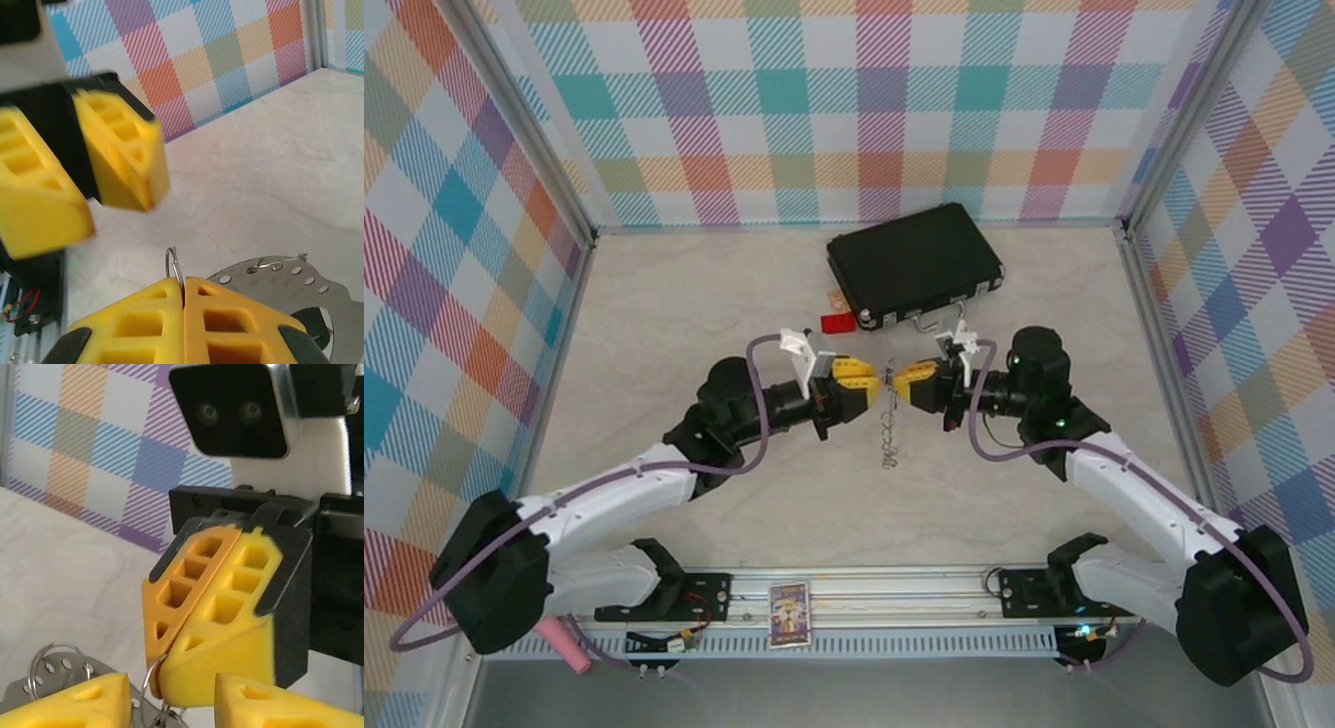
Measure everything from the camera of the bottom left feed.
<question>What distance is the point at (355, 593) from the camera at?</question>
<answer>Looks like 16.2cm.</answer>
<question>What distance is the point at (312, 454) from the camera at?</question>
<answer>Looks like 16.0cm.</answer>
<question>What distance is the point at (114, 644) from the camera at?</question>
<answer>Looks like 47.7cm.</answer>
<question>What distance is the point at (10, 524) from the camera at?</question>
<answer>Looks like 64.7cm.</answer>
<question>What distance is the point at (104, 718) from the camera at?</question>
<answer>Looks like 7.0cm.</answer>
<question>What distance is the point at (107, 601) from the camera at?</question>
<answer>Looks like 54.5cm.</answer>
